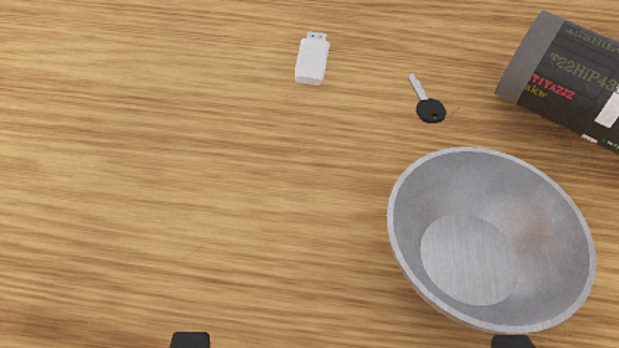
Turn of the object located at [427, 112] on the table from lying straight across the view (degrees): 73
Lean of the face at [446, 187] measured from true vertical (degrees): 37
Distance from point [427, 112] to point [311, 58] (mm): 88
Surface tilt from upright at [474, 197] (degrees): 45
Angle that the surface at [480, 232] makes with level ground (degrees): 0
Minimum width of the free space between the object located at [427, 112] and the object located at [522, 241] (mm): 53
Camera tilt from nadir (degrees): 33
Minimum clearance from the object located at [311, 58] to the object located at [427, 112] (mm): 59
